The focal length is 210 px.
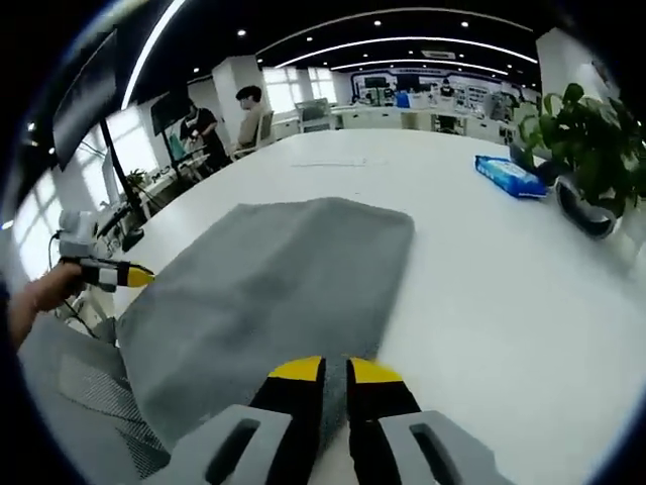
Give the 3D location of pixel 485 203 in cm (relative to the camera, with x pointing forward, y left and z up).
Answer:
(28.4, -25.8, 8.9)

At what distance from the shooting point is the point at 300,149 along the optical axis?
2.515 feet

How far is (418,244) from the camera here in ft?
0.777

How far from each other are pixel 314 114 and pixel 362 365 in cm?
280.0

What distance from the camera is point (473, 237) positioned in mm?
228

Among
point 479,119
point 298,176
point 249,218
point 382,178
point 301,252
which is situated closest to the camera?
point 301,252

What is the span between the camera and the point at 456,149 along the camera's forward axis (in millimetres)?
551

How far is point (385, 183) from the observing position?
37.8cm

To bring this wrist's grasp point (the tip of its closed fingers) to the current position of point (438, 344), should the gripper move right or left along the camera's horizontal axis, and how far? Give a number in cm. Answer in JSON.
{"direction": "right", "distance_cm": 7.4}

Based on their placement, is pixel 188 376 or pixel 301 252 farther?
pixel 301 252

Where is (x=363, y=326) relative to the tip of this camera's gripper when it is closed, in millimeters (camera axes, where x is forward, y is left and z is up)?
(35, -14, -1)

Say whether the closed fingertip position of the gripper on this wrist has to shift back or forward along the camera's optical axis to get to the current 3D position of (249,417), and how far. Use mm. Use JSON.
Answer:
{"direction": "back", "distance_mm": 78}

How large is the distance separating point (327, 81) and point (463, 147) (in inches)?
235.15

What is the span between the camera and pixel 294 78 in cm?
384.9

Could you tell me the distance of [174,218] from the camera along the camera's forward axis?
0.476m

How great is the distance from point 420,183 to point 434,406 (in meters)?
0.364

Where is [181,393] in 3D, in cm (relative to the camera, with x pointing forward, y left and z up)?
(11.7, 12.6, -11.5)

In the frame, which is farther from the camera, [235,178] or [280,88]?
[280,88]

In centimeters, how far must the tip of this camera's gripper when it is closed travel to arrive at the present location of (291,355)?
5.0

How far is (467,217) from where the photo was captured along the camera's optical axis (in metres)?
0.261

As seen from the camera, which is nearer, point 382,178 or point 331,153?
point 382,178

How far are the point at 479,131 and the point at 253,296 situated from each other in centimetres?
272.8

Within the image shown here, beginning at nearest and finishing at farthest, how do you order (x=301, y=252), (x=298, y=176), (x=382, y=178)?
(x=301, y=252), (x=382, y=178), (x=298, y=176)

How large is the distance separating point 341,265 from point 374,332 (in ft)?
0.266

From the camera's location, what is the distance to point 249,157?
897 millimetres

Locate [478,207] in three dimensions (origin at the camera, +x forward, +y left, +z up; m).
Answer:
(0.277, -0.237, 0.079)

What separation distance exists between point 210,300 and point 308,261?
0.378ft
